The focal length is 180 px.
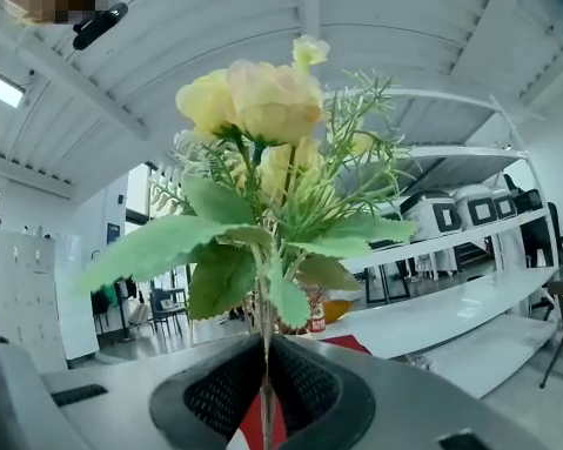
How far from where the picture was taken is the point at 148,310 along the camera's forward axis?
273.6cm

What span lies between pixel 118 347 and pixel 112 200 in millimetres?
2707

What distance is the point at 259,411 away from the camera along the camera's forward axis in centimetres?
21.5

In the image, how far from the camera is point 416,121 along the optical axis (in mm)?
1032

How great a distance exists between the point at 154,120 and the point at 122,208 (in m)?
2.463

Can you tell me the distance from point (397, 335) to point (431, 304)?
0.463 metres

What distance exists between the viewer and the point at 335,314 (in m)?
0.895

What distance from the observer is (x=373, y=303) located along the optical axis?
231.1 centimetres

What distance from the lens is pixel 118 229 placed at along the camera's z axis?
272.2cm

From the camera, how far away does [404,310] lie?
2.894 ft

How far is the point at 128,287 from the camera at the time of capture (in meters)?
2.374

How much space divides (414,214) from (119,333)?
3967 millimetres

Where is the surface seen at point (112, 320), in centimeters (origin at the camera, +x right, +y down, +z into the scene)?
(-274.7, 145.7, 190.3)

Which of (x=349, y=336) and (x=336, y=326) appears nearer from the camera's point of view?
(x=349, y=336)

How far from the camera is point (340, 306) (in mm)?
918

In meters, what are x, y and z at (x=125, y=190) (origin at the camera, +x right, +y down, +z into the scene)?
(-3.321, -0.842, 3.052)

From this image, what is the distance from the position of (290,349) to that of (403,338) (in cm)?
83.9

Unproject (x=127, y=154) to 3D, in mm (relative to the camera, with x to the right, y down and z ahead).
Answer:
(-1832, -922, 1688)

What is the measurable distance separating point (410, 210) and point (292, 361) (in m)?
0.978
